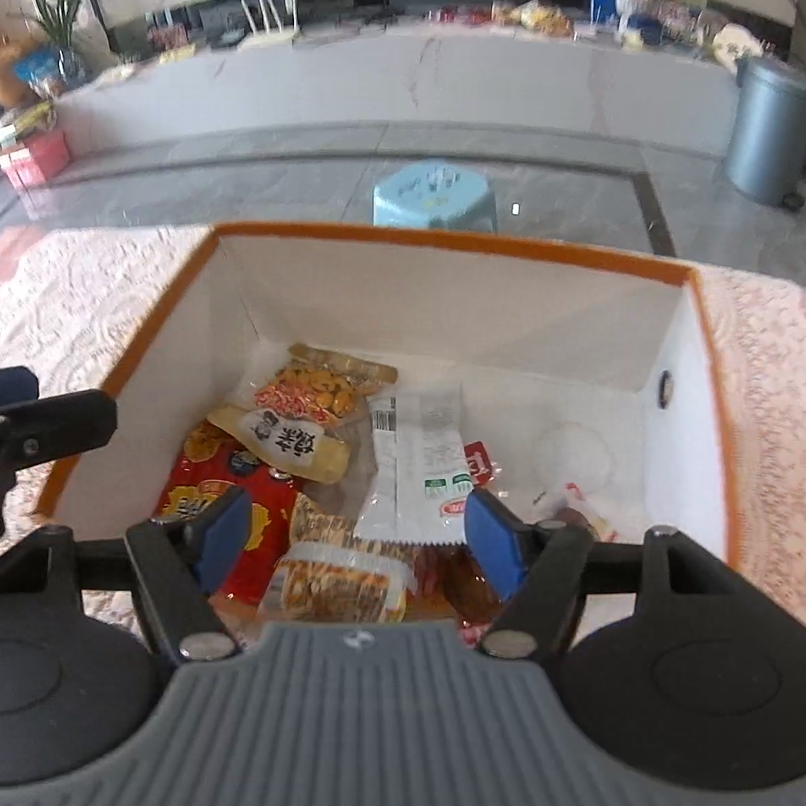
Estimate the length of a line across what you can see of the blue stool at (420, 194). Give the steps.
True span ≈ 24.1 cm
Opposite edges: (373, 192), (495, 199)
Apparent span = √((495 − 373)² + (199 − 192)²) = 122 px
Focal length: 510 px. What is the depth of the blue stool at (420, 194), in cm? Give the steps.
Distance = focal length × true span / apparent span = 510 × 24.1 / 122 = 100.7 cm
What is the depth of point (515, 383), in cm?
33.5
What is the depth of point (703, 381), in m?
0.208
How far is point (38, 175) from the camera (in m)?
1.723
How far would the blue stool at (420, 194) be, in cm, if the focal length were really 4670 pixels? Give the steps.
Distance = focal length × true span / apparent span = 4670 × 24.1 / 122 = 922.5 cm
